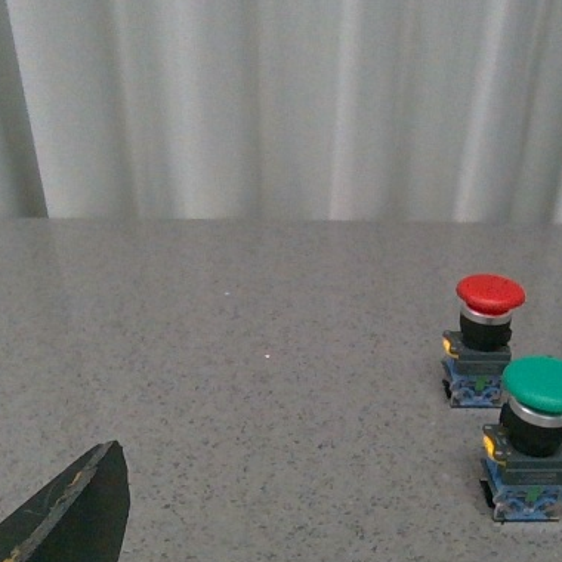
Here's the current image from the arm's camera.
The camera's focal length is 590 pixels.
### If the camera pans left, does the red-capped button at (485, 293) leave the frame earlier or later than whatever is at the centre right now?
earlier

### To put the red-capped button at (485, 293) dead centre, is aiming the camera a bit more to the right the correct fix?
yes

